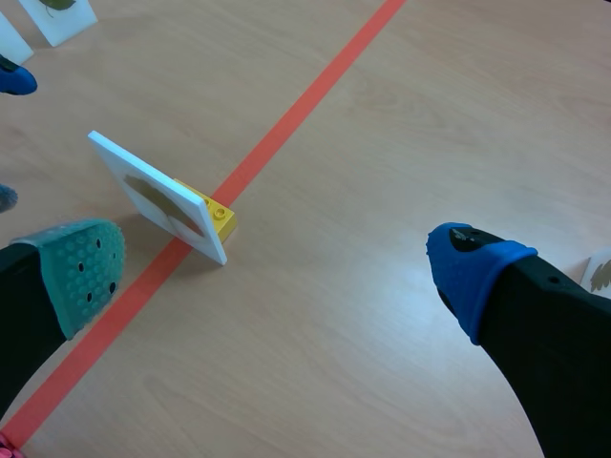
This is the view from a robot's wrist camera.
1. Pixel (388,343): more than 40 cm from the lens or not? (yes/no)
No
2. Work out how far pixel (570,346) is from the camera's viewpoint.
6.4 cm
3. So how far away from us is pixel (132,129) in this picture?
37.2 cm
